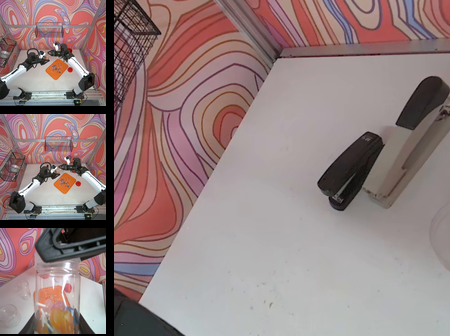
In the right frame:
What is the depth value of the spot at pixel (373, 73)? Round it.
about 61 centimeters
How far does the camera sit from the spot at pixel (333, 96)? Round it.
about 63 centimeters
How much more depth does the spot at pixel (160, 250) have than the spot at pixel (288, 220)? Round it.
about 21 centimeters
